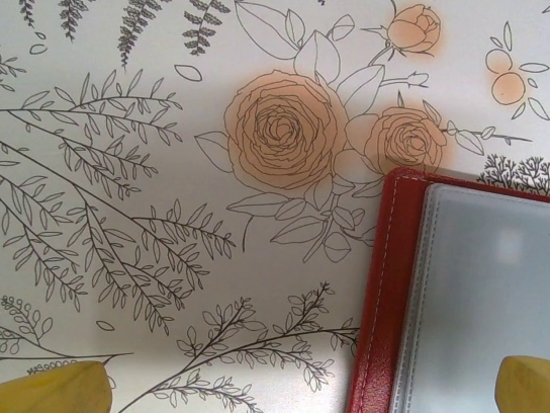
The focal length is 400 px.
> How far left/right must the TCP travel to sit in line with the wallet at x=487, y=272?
6.2 cm to the right
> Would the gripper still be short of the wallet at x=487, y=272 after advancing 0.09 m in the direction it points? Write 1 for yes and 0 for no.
0
